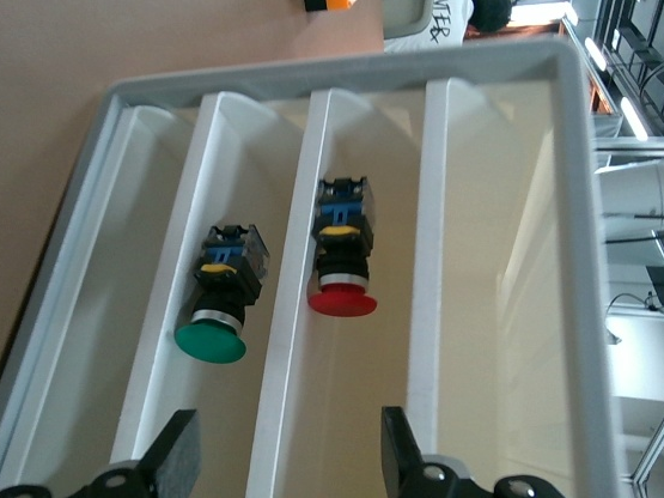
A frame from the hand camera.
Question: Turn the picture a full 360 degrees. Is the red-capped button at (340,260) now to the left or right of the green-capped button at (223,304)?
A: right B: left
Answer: A

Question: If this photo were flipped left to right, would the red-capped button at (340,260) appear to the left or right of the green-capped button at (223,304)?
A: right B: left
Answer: B

